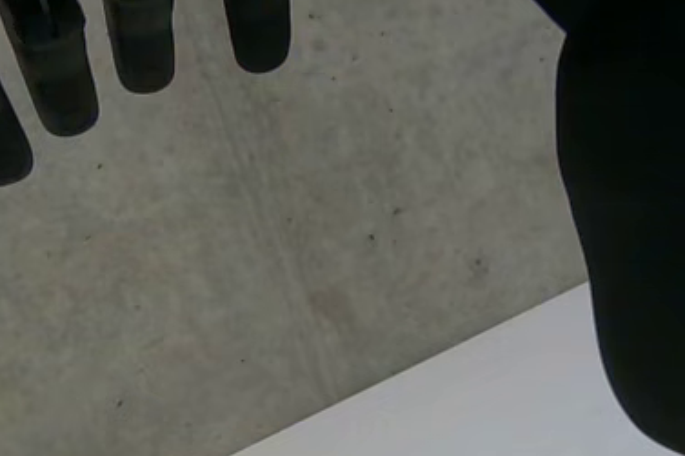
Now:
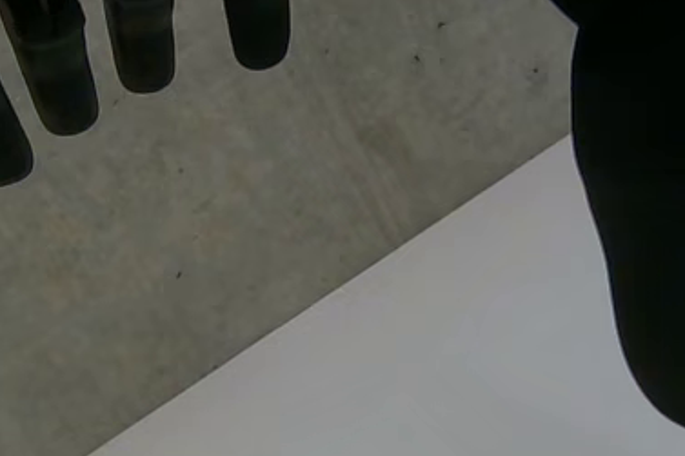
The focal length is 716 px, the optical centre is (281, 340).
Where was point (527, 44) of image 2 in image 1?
[473, 239]
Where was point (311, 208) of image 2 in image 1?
[256, 357]
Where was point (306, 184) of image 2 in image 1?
[254, 335]
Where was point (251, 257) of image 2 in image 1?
[192, 395]
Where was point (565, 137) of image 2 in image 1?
[500, 324]
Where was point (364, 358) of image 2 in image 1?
out of view
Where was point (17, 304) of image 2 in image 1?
out of view
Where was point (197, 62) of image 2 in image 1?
[169, 213]
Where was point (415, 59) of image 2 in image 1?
[369, 237]
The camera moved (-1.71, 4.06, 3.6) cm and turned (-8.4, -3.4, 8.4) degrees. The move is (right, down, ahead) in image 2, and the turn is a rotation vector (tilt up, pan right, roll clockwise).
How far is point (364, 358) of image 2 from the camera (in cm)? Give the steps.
Same point in image 1: out of view, so can't triangulate
Depth: about 56.7 cm
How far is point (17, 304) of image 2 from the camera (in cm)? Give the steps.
Same point in image 1: out of view, so can't triangulate
Depth: about 64.7 cm
